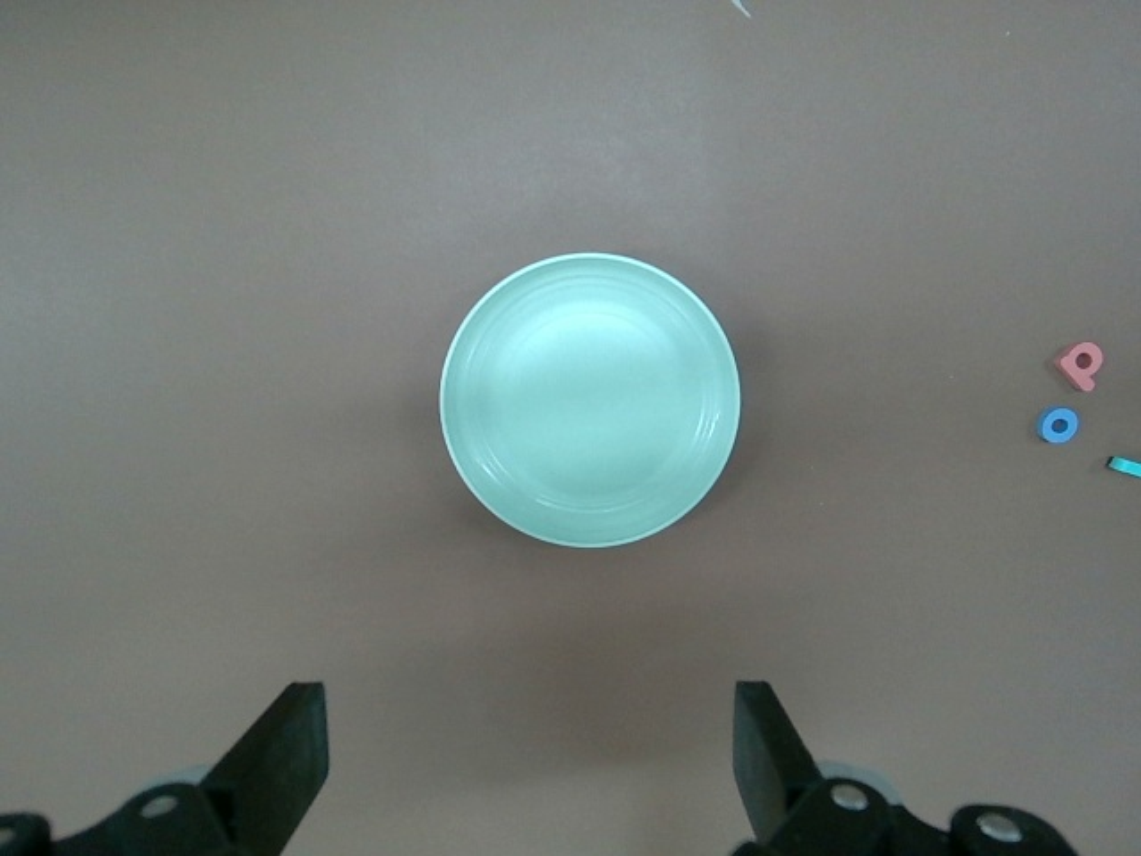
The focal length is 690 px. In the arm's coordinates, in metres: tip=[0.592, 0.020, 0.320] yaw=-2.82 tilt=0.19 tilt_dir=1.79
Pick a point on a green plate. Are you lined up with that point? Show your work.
Green plate: pixel (592, 387)
Where the gripper would land: (569, 397)
Offset right in the image ≈ 0.016 m
Offset up in the image ≈ 0.007 m
Image right, in the arm's axes = (cos(yaw), sin(yaw)) = (cos(-2.82), sin(-2.82)) = (-0.949, -0.316)
Image up, in the arm's axes = (-sin(yaw), cos(yaw)) = (0.316, -0.949)
Move = offset right · image right + offset up · image up = 0.016 · (-0.949, -0.316) + 0.007 · (0.316, -0.949) = (-0.013, -0.012) m
Goal = tip + move = (0.592, 0.020) + (-0.013, -0.012) = (0.579, 0.008) m
Length of the move = √((-0.013)² + (-0.012)²) = 0.018 m
Lined up (within 0.02 m)? 0.018 < 0.02, so yes
